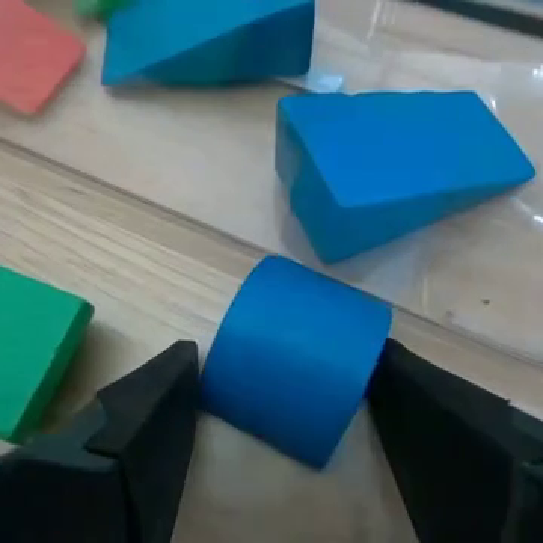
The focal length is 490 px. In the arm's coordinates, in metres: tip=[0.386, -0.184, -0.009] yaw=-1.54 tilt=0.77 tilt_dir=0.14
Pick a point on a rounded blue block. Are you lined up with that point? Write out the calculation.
Rounded blue block: at (303, 332)
Going straight down, the gripper lands at: (292, 358)
Offset right in the picture ≈ 0.002 m
Offset up in the picture ≈ 0.002 m
Picture right, in the arm's axes = (cos(yaw), sin(yaw)) = (cos(-1.54), sin(-1.54)) = (0.031, -1.000)
Picture up, in the arm's axes = (-sin(yaw), cos(yaw)) = (1.000, 0.031)
Move = offset right × picture right + offset up × picture up = 0.002 × (0.031, -1.000) + 0.002 × (1.000, 0.031) = (0.002, -0.002) m
New position = tip + move = (0.386, -0.184) + (0.002, -0.002) = (0.388, -0.186) m
Length of the move = √(0.002² + (-0.002)²) = 0.003 m
Lined up (within 0.02 m)? 0.003 < 0.02, so yes
